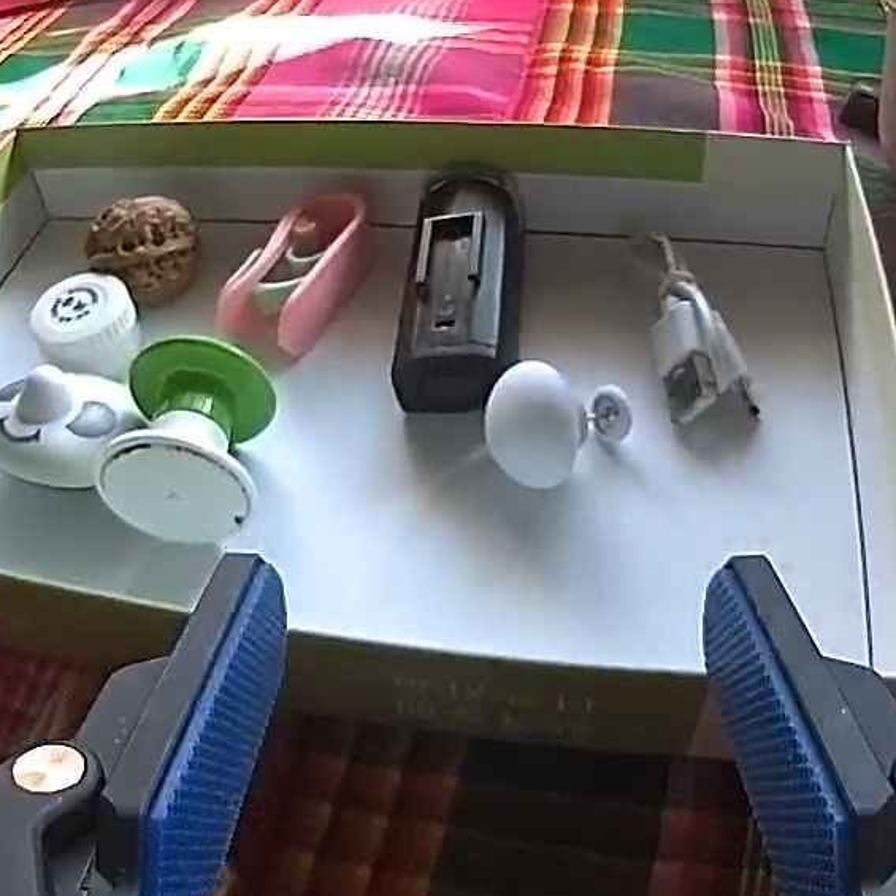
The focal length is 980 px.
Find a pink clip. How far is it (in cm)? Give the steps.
Position in the image: (313, 265)
Edge pixels: (265, 243), (340, 309)
Apparent size = √((340 − 265)² + (309 − 243)²) = 100 px
Actual size ≈ 2.6 cm
Distance = focal length × actual size / apparent size = 980 × 2.6 / 100 = 25.5 cm
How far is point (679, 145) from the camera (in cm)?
24.0
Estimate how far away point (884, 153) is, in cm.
27.1
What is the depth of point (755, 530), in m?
0.20
